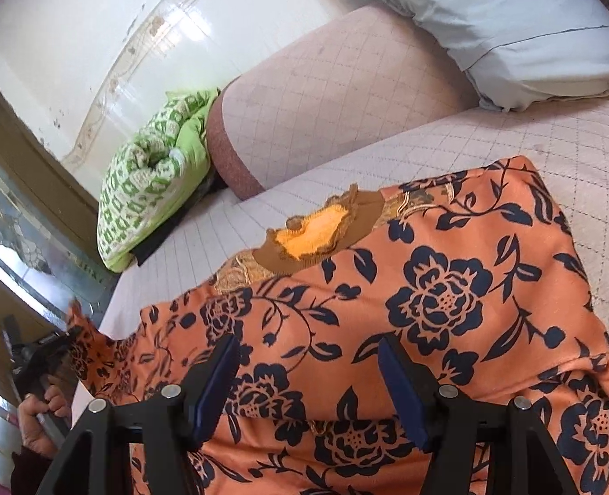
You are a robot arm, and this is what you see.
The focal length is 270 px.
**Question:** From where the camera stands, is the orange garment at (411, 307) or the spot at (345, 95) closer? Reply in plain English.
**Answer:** The nearer to the camera, of the orange garment at (411, 307) and the spot at (345, 95), is the orange garment at (411, 307).

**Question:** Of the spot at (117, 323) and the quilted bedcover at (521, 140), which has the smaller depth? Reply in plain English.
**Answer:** Of the two, the spot at (117, 323) and the quilted bedcover at (521, 140), the one nearest the camera is the quilted bedcover at (521, 140).

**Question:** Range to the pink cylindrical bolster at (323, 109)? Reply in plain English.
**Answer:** The camera's distance to the pink cylindrical bolster at (323, 109) comes out to 39.9cm.

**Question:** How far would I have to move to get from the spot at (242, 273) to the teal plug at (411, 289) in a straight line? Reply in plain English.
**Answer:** I can't spot any teal plug.

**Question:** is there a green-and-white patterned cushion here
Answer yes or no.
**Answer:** yes

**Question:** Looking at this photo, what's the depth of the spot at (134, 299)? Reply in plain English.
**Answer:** The camera is separated from the spot at (134, 299) by 53.7cm.

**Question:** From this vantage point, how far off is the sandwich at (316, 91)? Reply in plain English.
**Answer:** This photo doesn't show any sandwich.

